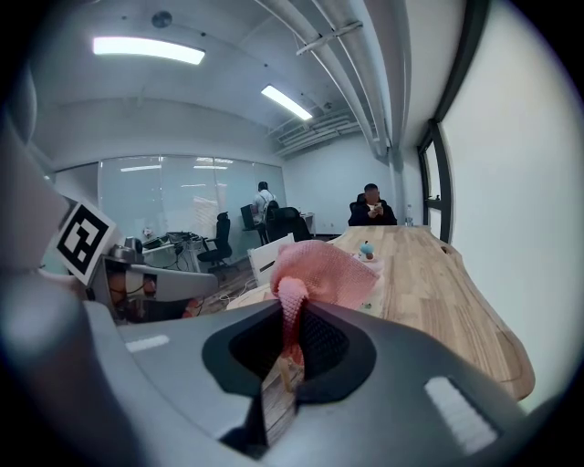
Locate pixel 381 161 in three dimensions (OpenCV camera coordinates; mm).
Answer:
(2023, -1592, 2634)

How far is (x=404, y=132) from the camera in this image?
1.14 metres

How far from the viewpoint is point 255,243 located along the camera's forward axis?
3421 millimetres

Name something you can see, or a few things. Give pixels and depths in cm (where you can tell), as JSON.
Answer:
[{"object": "cloth", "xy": [319, 272]}, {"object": "bottle", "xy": [365, 248], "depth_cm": 23.1}]

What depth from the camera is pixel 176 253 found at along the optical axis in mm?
1588

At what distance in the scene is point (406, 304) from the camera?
0.909 feet

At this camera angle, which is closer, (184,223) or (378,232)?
(378,232)

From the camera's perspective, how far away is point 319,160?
355.1 centimetres

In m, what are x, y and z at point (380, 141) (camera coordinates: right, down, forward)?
(1.469, -1.506, 1.837)

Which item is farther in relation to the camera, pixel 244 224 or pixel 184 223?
pixel 244 224

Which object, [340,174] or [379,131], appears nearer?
[379,131]

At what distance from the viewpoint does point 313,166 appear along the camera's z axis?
12.152 ft

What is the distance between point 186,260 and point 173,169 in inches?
65.63

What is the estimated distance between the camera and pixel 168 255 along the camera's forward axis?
1655 millimetres

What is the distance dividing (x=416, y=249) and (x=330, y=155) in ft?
11.49

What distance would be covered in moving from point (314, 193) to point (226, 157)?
249.0cm

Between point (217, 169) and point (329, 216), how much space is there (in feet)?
9.99

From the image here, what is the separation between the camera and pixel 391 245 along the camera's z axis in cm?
68.8
